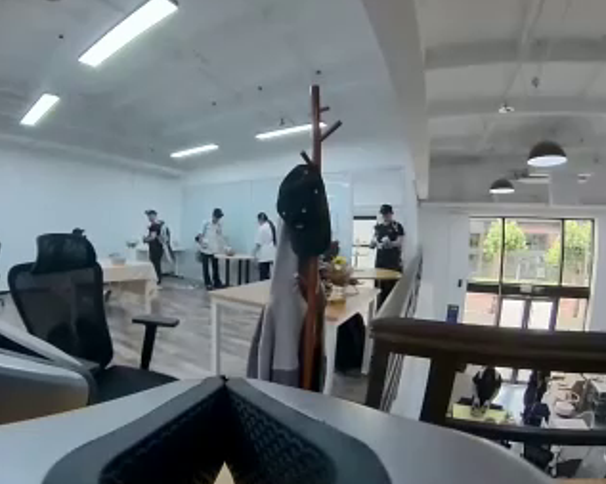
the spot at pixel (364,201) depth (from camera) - 521 cm.
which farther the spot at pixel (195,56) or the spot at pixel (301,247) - The spot at pixel (195,56).
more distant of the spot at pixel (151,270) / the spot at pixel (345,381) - The spot at pixel (151,270).
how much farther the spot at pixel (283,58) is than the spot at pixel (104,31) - 123 cm.
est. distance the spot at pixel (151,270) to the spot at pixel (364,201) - 372 cm.
